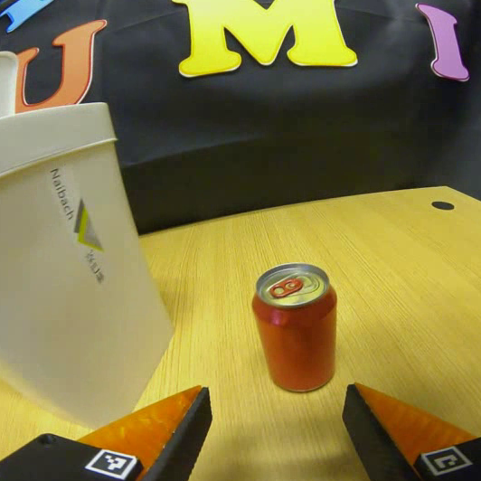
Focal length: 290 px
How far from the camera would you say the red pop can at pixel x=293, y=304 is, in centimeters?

It's about 18.3 cm away.

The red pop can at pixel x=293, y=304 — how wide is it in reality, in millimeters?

About 54 mm, judging by the image.

